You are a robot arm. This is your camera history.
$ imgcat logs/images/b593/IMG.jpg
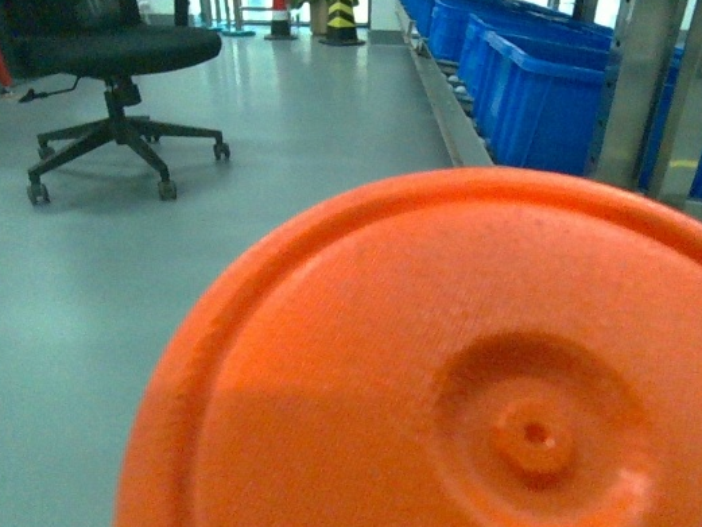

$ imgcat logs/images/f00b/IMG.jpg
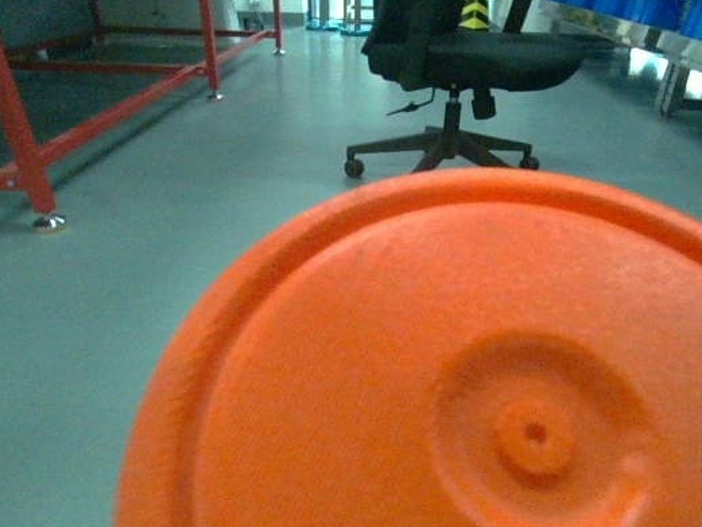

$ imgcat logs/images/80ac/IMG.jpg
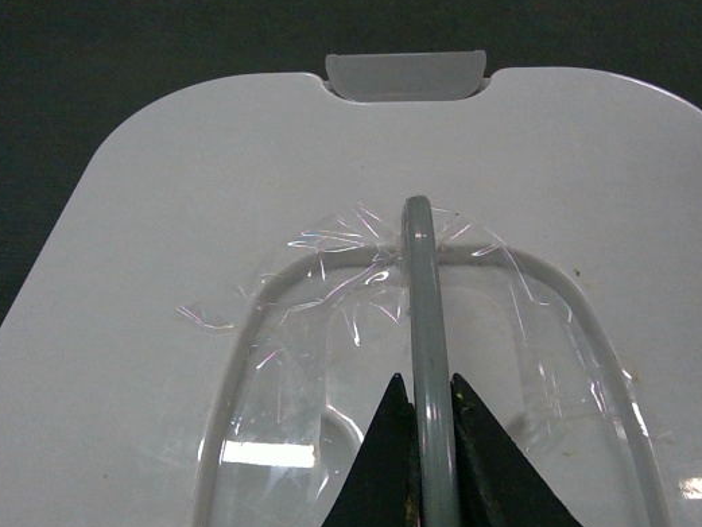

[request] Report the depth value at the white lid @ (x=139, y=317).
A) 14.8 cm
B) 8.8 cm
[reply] A
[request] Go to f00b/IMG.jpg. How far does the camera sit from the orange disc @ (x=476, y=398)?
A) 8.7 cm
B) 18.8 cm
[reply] A
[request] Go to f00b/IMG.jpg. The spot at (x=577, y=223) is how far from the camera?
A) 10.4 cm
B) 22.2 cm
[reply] A
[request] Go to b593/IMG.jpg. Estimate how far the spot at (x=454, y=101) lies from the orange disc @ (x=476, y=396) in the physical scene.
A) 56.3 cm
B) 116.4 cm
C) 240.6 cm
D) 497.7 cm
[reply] B
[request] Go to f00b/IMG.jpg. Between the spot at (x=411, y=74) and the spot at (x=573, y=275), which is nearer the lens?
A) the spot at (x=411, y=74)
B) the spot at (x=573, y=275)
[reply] B
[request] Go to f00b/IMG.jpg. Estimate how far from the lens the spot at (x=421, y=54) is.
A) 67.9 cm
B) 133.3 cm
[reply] B
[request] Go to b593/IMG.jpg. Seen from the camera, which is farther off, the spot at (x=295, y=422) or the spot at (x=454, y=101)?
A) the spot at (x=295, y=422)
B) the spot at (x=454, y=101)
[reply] B
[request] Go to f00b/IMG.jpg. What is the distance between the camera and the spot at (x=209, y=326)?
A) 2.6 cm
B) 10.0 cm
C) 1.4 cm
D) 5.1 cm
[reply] B
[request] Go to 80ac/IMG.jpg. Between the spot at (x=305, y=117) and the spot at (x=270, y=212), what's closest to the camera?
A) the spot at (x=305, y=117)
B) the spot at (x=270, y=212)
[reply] B
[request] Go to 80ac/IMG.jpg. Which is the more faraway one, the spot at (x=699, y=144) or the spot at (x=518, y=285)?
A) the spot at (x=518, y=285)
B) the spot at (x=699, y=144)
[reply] B
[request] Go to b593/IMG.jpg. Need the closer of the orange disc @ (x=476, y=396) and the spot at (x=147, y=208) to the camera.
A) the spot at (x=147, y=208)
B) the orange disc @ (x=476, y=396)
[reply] B
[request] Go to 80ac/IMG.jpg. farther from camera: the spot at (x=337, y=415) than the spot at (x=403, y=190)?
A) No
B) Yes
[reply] A
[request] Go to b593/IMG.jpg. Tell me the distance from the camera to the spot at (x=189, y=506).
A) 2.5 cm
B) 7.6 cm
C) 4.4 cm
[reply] B
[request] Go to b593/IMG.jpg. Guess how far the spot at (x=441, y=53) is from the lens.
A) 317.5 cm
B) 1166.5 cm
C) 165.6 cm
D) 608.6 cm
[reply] C
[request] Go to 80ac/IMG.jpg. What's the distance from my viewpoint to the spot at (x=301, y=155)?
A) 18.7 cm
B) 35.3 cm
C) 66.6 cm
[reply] A
